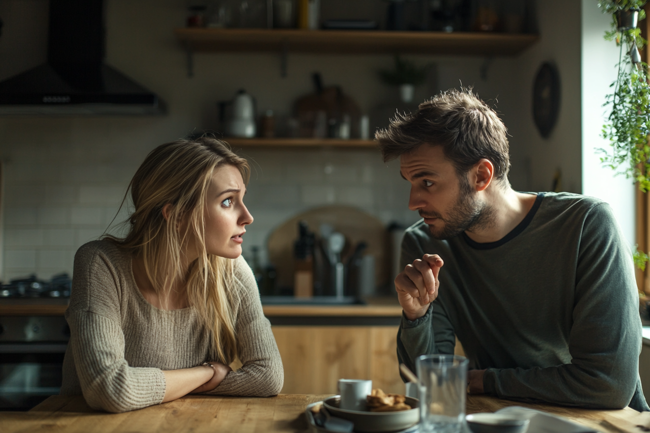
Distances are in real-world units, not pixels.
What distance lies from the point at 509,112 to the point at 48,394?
2802mm

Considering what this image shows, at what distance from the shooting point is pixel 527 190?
10.0 feet

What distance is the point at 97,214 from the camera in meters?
3.14

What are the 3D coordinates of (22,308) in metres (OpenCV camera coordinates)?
(-1.35, 0.41, 2.43)

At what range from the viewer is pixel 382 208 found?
3217mm

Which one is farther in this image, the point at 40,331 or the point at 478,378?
the point at 40,331

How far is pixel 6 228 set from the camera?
122 inches

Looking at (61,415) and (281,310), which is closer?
(61,415)

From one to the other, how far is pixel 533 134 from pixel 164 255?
7.54ft

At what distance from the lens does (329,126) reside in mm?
3053

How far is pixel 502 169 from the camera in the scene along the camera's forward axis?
4.98 ft

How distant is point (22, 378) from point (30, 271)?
0.86 metres

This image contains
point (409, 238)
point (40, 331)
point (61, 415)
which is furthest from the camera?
point (40, 331)

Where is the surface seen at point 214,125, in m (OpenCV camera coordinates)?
(-0.64, -0.53, 3.16)

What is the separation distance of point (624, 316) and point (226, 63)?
8.35 ft

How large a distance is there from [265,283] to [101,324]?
6.16 feet

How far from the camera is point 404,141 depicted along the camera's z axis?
1457 mm

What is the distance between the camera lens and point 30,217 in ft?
10.2

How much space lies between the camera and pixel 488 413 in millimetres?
974

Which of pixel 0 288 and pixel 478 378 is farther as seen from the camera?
pixel 0 288

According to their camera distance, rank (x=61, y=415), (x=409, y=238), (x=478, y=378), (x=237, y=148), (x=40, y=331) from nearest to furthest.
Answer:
(x=61, y=415)
(x=478, y=378)
(x=409, y=238)
(x=40, y=331)
(x=237, y=148)

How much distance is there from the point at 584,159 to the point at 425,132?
48.3 inches

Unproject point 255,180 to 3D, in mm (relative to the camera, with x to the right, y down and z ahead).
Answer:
(-406, -206, 3176)
